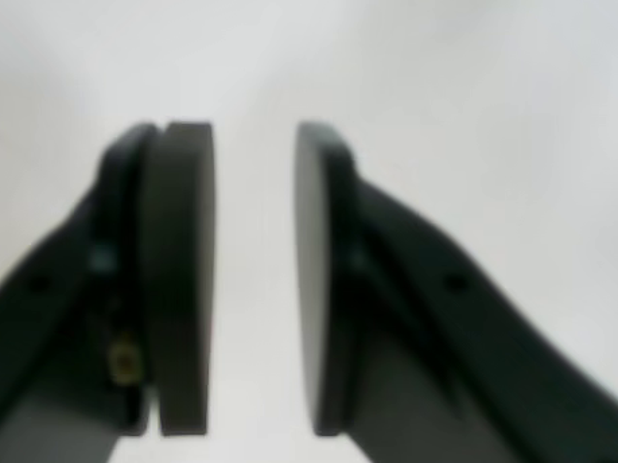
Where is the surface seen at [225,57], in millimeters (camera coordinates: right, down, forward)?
(-24, -50, 207)

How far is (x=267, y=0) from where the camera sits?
0.688 feet

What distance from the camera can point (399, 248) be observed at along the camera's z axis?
0.09m

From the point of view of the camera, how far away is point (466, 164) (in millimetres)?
214

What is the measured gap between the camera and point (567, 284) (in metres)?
0.22

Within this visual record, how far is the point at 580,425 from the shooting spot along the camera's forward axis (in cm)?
6.5

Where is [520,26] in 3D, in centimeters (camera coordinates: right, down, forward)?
(6.1, -6.0, 21.9)

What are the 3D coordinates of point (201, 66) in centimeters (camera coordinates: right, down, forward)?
(-3.1, -4.7, 20.6)

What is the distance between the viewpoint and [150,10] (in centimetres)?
20.5

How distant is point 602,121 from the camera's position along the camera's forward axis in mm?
220

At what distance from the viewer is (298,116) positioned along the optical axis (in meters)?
0.21

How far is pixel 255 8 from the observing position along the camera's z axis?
20.9cm
